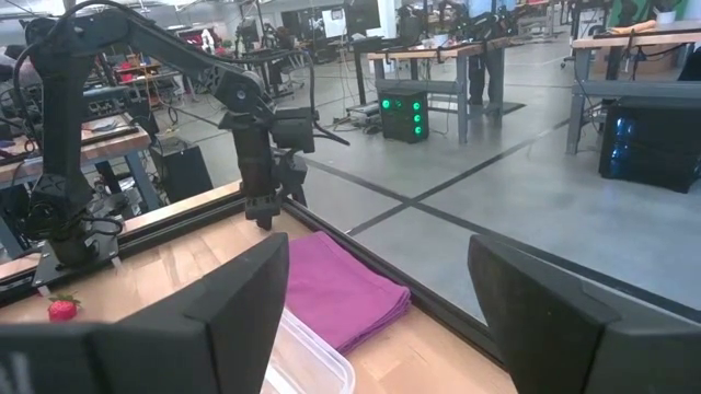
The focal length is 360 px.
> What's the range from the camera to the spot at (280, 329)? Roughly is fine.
0.4m.
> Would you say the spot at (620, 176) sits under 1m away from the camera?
No.
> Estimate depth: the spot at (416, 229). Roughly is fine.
2.2m.
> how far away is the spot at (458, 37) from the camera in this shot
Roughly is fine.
3.2m.
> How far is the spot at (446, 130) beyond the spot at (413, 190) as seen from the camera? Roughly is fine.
1.1m.
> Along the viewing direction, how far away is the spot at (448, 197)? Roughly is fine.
2.5m.
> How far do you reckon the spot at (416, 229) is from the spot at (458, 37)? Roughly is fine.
2.0m.
